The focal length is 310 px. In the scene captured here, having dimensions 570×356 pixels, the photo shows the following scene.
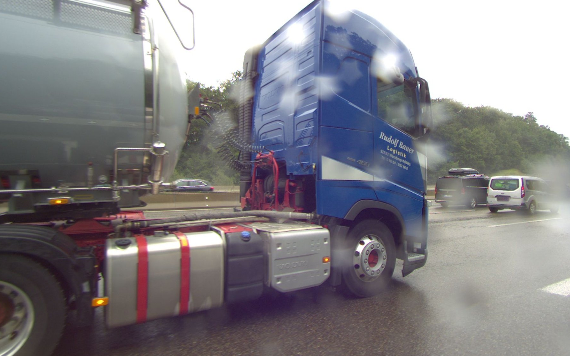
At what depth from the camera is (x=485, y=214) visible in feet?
49.8

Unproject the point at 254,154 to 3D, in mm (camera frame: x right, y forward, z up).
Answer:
(-417, 4297, 303)

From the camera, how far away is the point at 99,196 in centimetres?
293

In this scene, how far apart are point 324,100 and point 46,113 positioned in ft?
8.61

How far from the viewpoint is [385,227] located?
164 inches

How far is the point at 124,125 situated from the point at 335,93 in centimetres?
230

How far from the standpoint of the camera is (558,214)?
44.6 feet

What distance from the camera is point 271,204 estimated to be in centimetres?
415

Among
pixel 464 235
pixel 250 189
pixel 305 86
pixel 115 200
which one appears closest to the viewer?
pixel 115 200

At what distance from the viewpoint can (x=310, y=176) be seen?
3528 mm

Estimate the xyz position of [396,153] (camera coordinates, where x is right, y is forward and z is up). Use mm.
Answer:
(1528, 4251, 328)

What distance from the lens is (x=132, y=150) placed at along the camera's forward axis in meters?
2.82

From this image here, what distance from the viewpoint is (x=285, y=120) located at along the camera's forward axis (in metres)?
3.85

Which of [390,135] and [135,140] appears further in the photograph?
[390,135]

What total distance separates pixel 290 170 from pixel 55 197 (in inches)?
90.2

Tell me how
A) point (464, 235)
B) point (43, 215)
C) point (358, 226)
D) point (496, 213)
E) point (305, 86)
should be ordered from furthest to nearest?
1. point (496, 213)
2. point (464, 235)
3. point (358, 226)
4. point (305, 86)
5. point (43, 215)

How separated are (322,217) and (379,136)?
1326mm

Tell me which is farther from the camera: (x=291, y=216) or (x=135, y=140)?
(x=291, y=216)

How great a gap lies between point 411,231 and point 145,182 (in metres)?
3.54

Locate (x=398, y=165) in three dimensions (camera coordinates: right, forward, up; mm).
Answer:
(1558, 4275, 166)

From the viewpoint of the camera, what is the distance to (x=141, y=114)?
9.57ft

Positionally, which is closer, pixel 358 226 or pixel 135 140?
pixel 135 140

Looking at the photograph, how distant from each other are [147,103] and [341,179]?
222cm
